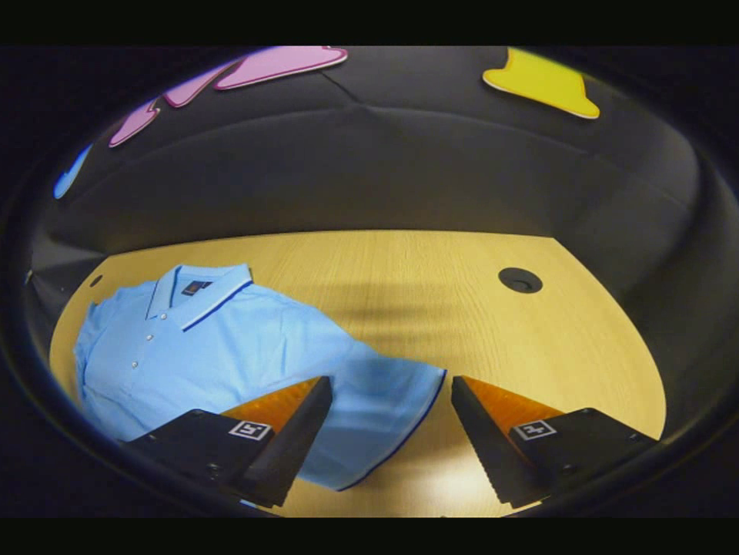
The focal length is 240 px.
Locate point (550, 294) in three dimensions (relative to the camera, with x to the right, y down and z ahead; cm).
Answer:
(22.4, 1.9, 22.2)

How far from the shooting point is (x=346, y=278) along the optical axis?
26.4 centimetres

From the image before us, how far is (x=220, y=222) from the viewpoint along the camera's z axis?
349 millimetres

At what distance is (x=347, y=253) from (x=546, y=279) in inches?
10.86

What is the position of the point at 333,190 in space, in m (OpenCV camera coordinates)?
(-0.054, -0.142, 0.311)

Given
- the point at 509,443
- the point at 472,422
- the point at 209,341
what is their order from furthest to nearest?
the point at 209,341 → the point at 472,422 → the point at 509,443

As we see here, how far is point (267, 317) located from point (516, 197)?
38.8cm

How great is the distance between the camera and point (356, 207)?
337 millimetres

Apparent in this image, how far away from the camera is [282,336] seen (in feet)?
0.642

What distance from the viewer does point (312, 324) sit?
0.671 ft

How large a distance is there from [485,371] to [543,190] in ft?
1.072

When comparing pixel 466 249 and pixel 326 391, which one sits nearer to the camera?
pixel 326 391

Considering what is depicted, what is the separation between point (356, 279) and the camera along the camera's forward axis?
26.2cm

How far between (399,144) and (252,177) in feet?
0.696

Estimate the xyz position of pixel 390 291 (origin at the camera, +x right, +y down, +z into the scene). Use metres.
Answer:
(0.022, 0.017, 0.242)

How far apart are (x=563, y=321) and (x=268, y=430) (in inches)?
11.29

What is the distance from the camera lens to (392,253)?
30.3cm

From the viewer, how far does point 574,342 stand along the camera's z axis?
160mm

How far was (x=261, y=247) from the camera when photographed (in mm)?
340

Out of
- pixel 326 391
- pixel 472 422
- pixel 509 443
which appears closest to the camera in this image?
pixel 509 443

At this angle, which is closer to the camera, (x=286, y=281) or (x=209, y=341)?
(x=209, y=341)

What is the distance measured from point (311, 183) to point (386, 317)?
23.5 centimetres

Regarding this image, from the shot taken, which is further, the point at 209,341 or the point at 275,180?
the point at 275,180
